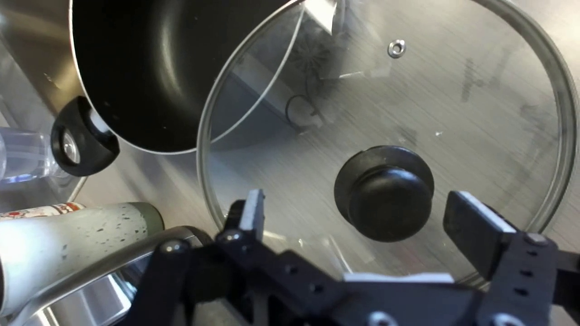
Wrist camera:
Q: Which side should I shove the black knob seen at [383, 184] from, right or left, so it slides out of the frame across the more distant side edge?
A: Right
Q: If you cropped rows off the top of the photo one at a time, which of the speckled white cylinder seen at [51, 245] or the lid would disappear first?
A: The lid
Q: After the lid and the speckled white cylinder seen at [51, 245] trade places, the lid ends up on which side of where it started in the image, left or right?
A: Left
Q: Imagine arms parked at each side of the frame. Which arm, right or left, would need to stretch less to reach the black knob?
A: Right
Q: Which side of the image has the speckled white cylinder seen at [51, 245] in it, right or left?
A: Left
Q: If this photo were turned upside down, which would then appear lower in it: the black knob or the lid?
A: The lid
